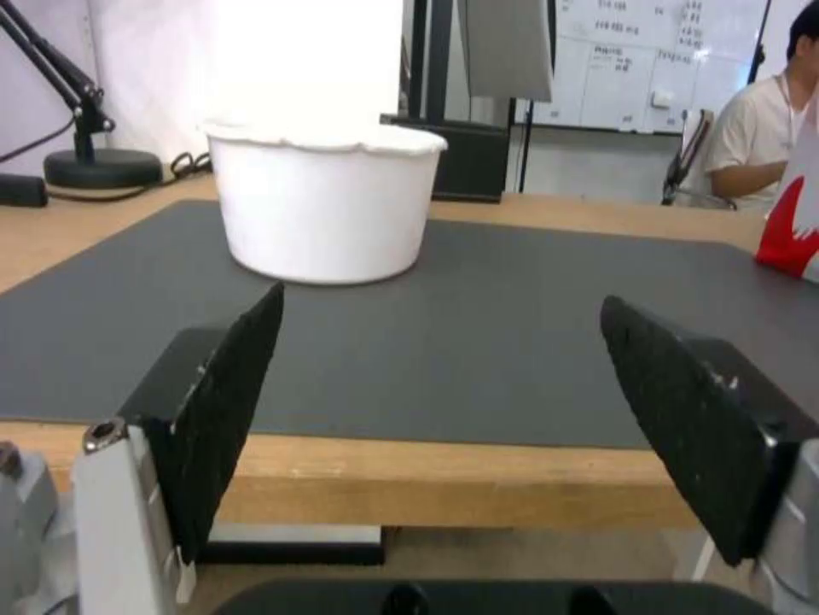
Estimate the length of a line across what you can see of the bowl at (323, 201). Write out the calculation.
Real size ~ 18.9 cm
Edge pixels: (219, 201), (430, 201)
Size in pixels = 430 - 219 = 211 px
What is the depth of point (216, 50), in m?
0.741
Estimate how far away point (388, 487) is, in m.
0.203
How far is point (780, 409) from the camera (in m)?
0.076
